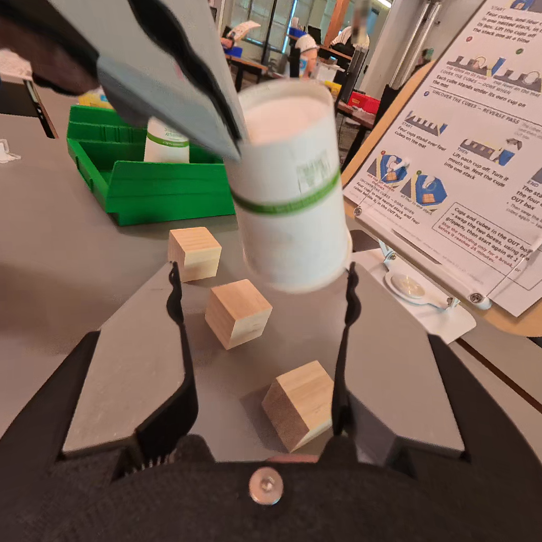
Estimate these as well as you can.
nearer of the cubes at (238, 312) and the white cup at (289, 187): The white cup
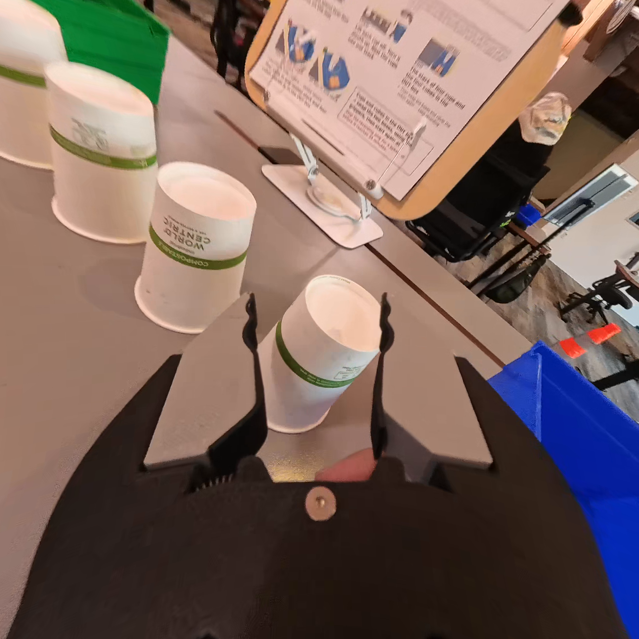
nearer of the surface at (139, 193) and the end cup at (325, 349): The end cup at (325, 349)
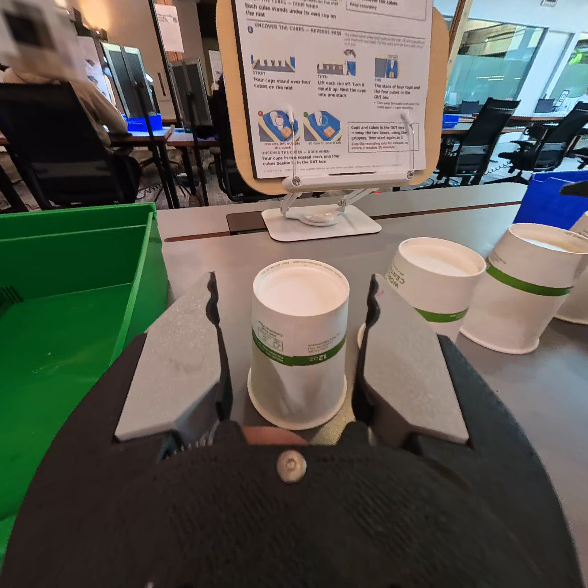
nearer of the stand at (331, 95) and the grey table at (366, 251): The stand
